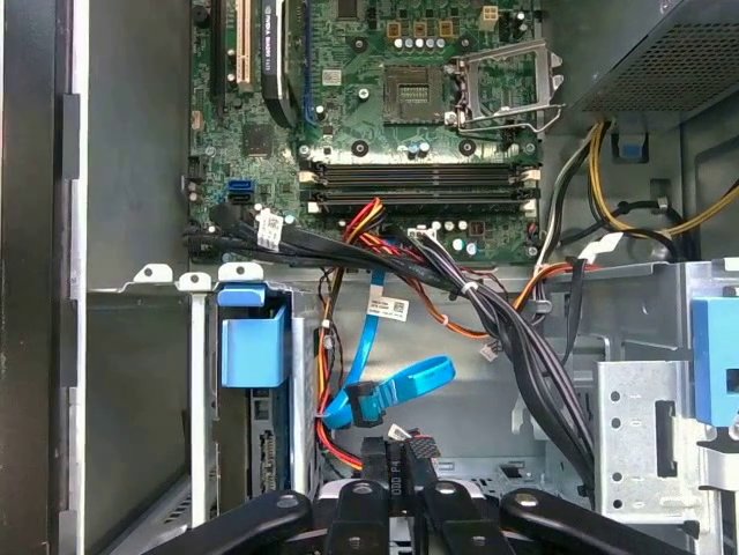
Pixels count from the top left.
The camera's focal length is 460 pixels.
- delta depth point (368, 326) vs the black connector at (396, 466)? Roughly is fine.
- 13 cm
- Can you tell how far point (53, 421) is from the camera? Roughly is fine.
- 16 cm
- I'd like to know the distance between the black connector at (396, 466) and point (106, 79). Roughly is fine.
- 21 cm
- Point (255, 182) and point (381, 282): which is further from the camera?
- point (255, 182)
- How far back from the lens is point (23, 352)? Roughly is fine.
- 16 cm
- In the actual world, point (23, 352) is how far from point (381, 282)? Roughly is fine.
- 17 cm
